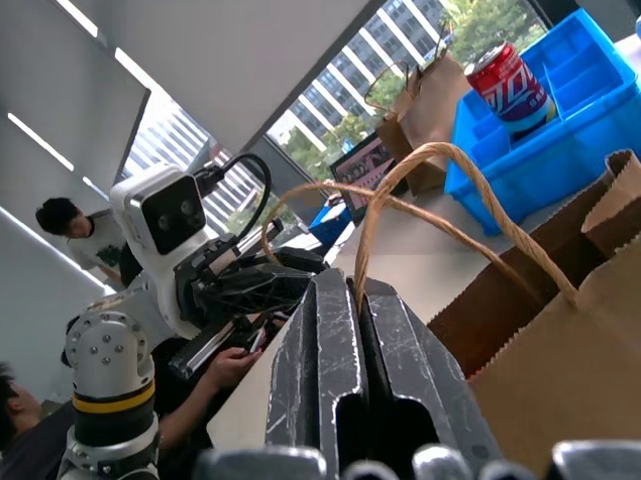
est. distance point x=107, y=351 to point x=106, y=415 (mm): 49
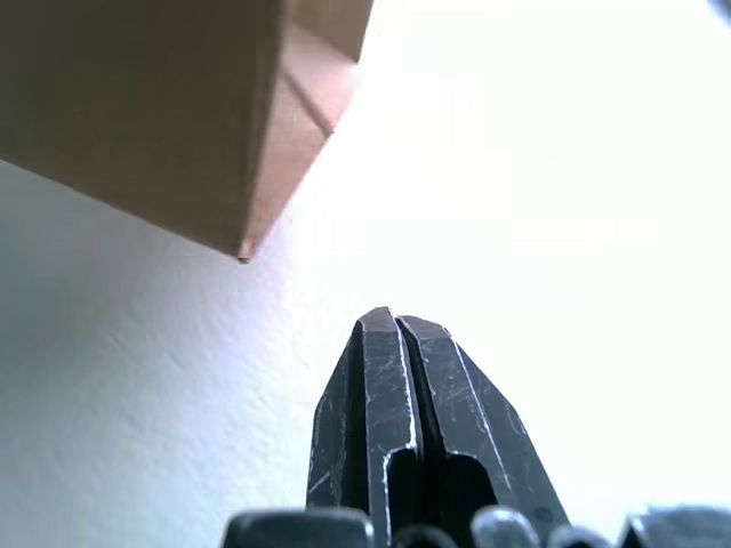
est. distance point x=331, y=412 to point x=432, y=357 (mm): 18
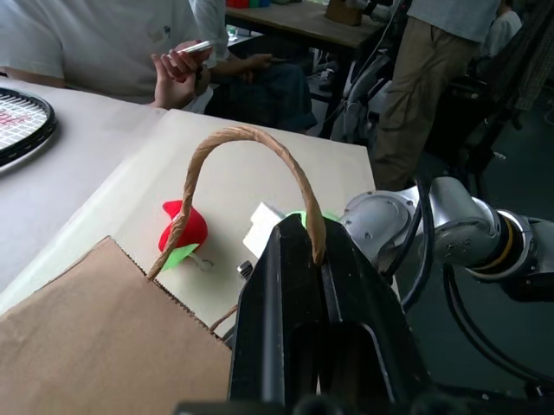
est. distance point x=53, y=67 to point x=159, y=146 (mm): 349
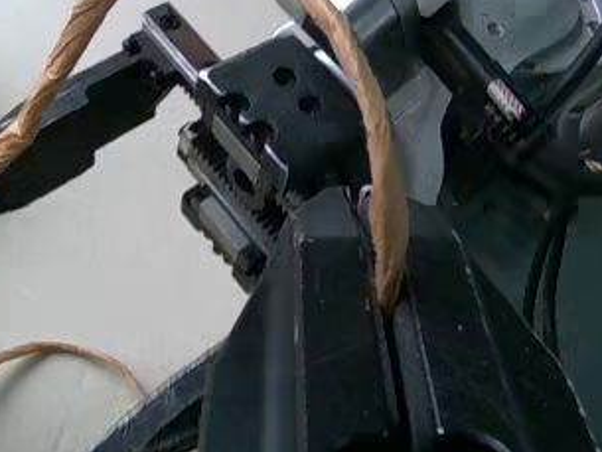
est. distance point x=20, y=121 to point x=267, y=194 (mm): 50
